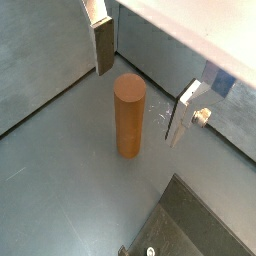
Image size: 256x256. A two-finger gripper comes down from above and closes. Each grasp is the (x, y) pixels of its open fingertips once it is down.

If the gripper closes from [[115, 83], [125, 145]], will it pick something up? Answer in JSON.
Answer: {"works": true}

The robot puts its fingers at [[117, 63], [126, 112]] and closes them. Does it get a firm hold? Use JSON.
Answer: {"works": false, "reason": "finger_hits_object"}

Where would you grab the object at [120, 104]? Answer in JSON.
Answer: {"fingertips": [[106, 108], [151, 110]]}

